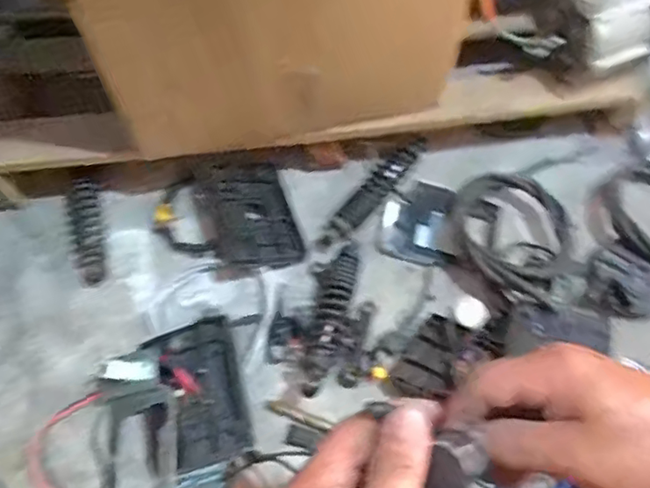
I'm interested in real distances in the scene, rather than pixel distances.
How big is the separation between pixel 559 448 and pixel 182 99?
1.936 feet

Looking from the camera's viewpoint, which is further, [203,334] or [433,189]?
[433,189]

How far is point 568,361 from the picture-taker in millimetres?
296

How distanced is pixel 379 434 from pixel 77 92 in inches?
35.11

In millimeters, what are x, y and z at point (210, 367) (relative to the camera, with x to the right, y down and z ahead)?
(-141, 153, 737)

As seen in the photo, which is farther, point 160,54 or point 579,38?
point 579,38

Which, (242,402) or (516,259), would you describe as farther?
(516,259)

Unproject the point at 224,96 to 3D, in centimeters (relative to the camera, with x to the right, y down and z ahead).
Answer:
(-12.4, -18.2, 73.5)

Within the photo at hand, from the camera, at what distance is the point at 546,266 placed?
812mm

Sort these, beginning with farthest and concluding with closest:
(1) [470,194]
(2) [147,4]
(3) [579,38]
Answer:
(1) [470,194]
(3) [579,38]
(2) [147,4]

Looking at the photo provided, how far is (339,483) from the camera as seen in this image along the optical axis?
0.27 metres

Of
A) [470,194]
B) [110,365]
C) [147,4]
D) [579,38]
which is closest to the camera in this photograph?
[147,4]

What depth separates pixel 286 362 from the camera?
80.6 centimetres

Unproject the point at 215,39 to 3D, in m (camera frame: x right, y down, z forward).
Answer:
(-0.123, -0.231, 0.673)

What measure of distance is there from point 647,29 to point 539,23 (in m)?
0.15

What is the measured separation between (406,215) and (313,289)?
7.27 inches

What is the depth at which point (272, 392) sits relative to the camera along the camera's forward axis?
2.521ft

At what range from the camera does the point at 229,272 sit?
33.09 inches

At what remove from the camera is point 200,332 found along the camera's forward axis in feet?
2.52

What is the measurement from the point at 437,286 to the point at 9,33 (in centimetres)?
75.1

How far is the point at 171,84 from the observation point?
0.70 metres

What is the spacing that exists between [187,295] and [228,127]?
0.24 metres

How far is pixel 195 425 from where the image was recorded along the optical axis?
73.3 centimetres
